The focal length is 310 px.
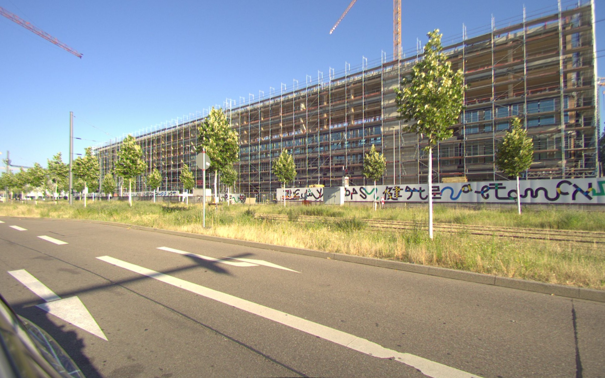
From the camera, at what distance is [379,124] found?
47870 millimetres

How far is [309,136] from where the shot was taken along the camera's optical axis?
183 ft

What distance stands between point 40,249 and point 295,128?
5903 centimetres

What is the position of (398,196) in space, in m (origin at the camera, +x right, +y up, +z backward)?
(12.27, -0.97, -38.38)

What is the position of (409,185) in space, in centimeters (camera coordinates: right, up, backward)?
(1325, 25, -3742)

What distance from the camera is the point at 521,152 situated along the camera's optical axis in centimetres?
1916

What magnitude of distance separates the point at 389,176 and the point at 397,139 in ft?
17.7

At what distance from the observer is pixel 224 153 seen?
15.0 m

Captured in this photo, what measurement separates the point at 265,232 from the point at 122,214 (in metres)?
12.2

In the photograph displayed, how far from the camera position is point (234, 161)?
15489 millimetres

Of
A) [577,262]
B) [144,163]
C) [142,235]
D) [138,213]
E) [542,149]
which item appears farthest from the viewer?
[542,149]

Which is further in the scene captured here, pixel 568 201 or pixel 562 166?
pixel 562 166

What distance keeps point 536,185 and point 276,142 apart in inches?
1715

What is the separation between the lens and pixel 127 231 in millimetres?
12528

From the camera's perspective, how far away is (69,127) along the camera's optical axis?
31694 mm

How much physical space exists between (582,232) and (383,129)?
37042mm

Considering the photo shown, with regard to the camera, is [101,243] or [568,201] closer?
[101,243]

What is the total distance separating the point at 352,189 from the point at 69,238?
35503 millimetres

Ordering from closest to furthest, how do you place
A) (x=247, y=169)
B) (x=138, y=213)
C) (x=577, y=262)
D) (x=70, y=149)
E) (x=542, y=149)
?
(x=577, y=262), (x=138, y=213), (x=70, y=149), (x=542, y=149), (x=247, y=169)

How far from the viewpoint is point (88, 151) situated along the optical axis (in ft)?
92.6

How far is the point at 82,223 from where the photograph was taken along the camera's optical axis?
16438 millimetres

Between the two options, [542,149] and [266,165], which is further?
[266,165]

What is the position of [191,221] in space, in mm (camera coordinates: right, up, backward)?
(-4588, -1421, -13581)
